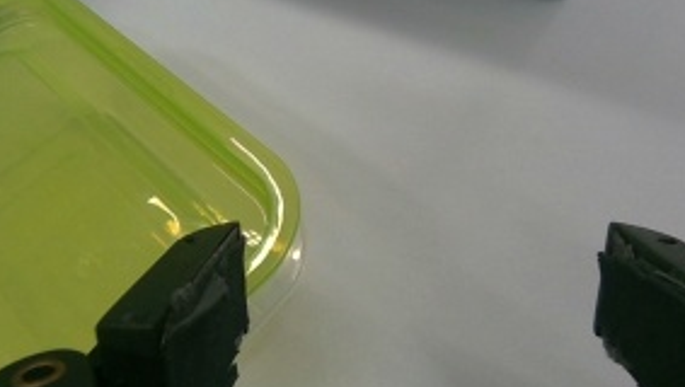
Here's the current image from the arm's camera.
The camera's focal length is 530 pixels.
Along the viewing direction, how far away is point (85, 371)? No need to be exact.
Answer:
Roughly 7 cm from the viewpoint.
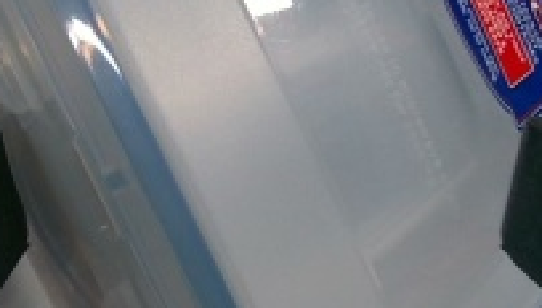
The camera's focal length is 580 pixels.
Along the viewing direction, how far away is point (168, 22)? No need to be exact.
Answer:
Roughly 7 cm from the viewpoint.
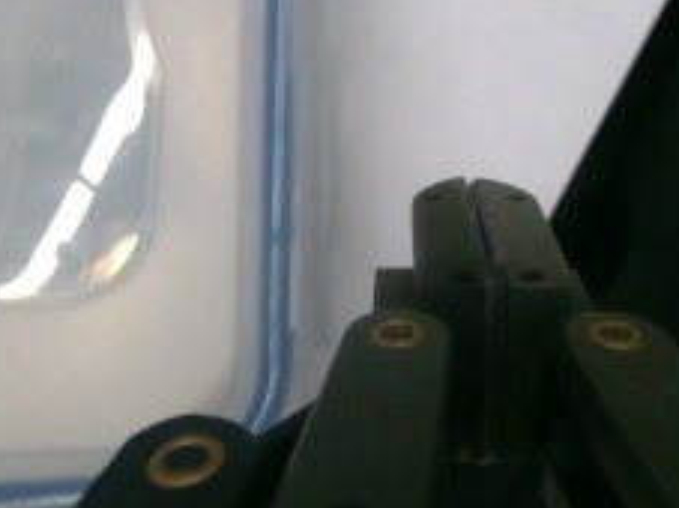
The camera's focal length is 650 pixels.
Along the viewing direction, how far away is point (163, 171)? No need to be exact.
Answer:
Roughly 16 cm from the viewpoint.
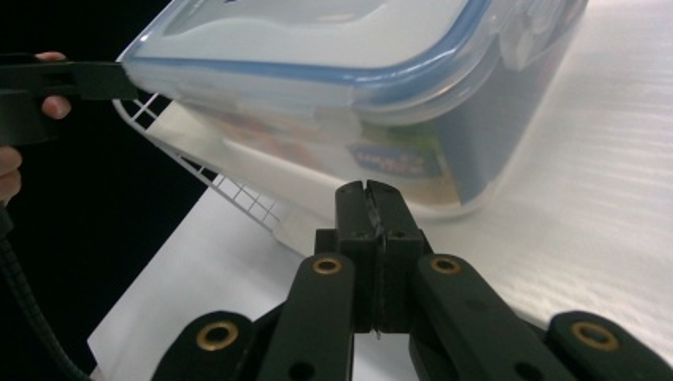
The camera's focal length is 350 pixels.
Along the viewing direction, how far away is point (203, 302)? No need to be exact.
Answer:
Roughly 43 cm from the viewpoint.
